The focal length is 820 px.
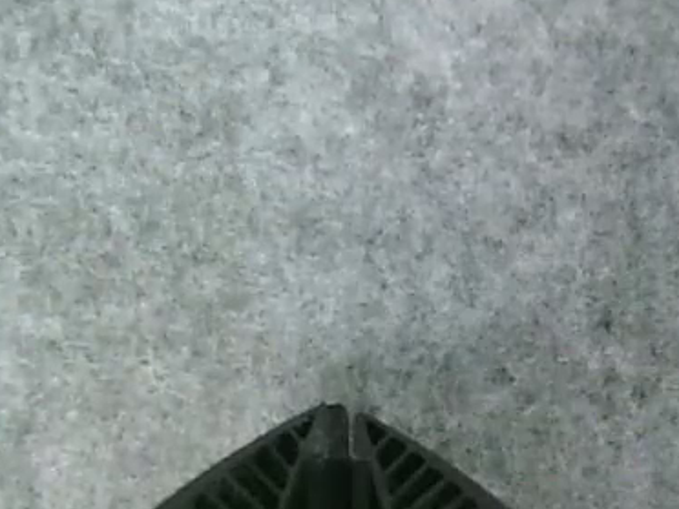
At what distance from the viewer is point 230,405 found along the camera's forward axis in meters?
0.138

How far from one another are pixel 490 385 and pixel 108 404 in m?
0.063

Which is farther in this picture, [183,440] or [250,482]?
[183,440]

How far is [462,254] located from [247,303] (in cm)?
3.8

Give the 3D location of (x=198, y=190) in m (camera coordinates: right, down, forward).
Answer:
(-0.024, -0.011, 0.144)

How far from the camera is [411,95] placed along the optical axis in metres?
0.145

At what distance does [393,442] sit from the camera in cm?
11.7

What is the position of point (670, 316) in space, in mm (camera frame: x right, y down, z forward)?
(57, 11, 137)

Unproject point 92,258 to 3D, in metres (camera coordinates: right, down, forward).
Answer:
(-0.041, 0.001, 0.143)

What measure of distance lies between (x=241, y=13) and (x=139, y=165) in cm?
3.2

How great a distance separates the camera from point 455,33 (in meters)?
0.146

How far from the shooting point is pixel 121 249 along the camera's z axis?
5.62 inches

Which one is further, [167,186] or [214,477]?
[167,186]

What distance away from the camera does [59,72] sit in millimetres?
148

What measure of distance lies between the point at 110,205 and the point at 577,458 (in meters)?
0.090

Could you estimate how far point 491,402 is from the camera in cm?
13.6

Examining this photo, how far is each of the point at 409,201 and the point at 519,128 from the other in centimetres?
2.3

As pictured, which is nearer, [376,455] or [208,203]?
[376,455]

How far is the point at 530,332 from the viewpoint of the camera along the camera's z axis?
0.138m

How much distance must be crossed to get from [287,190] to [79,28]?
0.046 m

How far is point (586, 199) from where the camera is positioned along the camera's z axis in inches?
5.55
